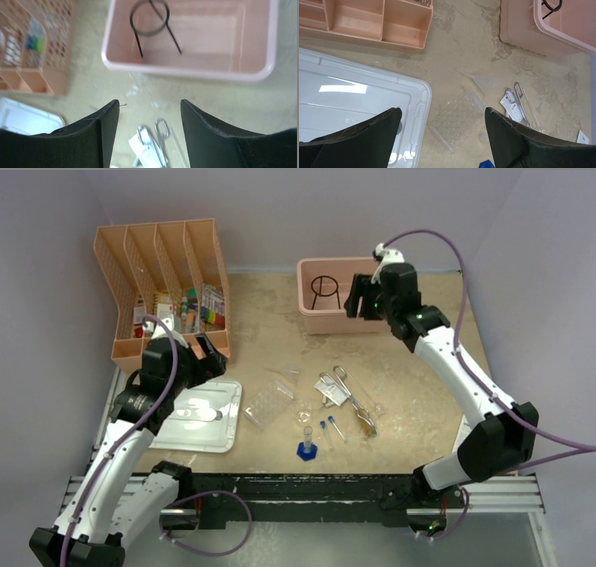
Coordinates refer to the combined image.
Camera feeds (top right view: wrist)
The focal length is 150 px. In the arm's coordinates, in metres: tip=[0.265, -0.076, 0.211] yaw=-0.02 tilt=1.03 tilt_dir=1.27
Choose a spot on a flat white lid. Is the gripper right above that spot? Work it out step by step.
Flat white lid: at (351, 101)
Spot straight below the gripper: (407, 108)
Gap right in the picture: about -0.103 m
Gap up in the picture: about 0.013 m
Picture right, in the arm's axes = (cos(yaw), sin(yaw)) = (cos(-0.02), sin(-0.02)) = (1.000, -0.020)
Picture up, in the arm's axes = (-sin(yaw), cos(yaw)) = (0.020, 1.000)
Move = gap right * picture right + gap up * picture up = -0.103 * (1.000, -0.020) + 0.013 * (0.020, 1.000) = (-0.103, 0.015) m
Goal = tip + move = (0.265, -0.076) + (-0.103, 0.015) = (0.162, -0.061) m
Length of the move = sqrt((-0.103)^2 + 0.015^2) = 0.104 m
Lined up (within 0.02 m)? 0.104 >= 0.02, so no
